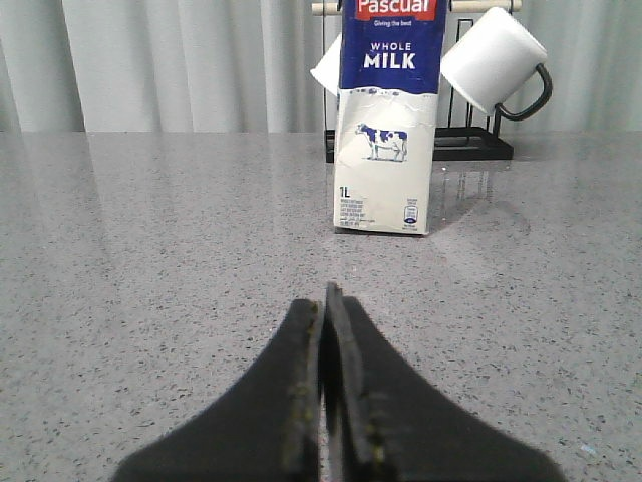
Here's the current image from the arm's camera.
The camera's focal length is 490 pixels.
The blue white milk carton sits 13 inches from the camera.
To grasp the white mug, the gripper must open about 4 inches.
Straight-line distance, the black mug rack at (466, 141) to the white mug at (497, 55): 7 inches.
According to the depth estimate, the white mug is 21 inches from the camera.
